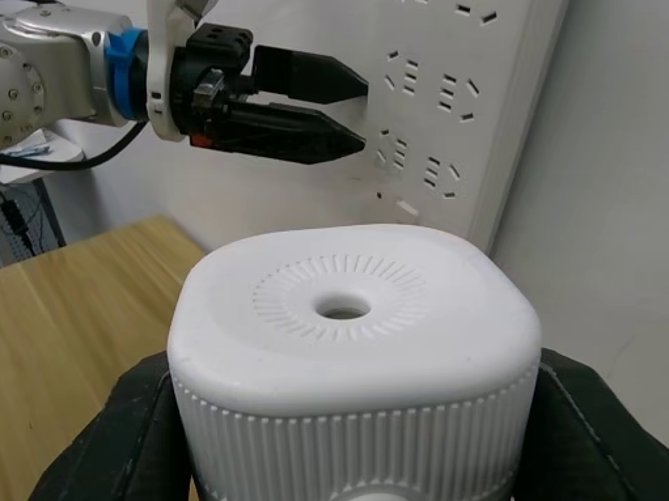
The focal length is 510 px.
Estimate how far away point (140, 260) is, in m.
0.598
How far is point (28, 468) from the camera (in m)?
0.383
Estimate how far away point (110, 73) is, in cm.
26.5
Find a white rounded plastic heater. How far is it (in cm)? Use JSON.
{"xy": [354, 362], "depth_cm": 6.5}
